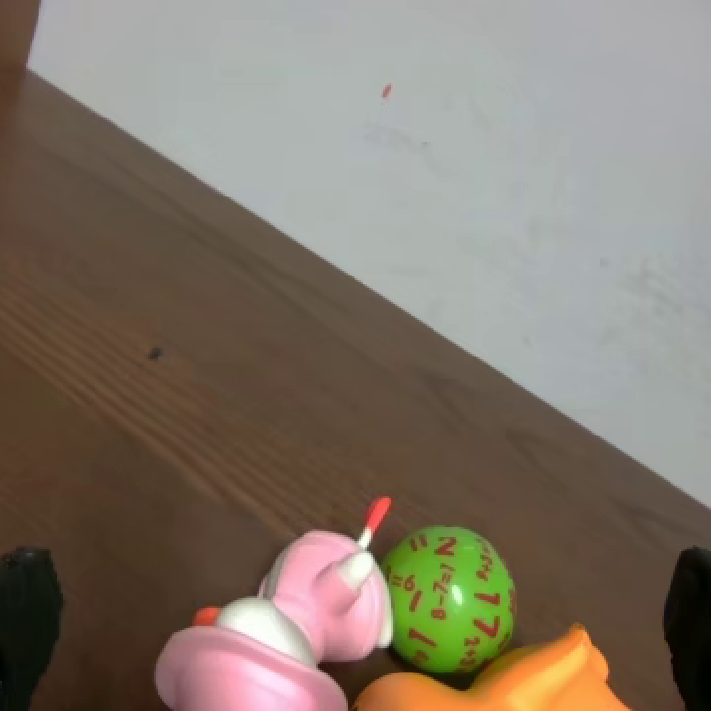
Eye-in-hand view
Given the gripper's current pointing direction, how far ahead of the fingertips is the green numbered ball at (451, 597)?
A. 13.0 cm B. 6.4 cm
A
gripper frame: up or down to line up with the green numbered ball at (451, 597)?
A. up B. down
B
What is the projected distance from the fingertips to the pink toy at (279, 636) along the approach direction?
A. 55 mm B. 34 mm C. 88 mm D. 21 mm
C
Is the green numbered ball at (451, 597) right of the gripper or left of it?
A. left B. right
B
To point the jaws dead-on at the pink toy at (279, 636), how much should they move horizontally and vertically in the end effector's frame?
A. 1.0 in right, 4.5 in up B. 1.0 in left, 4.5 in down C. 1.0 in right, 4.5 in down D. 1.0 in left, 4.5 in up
B
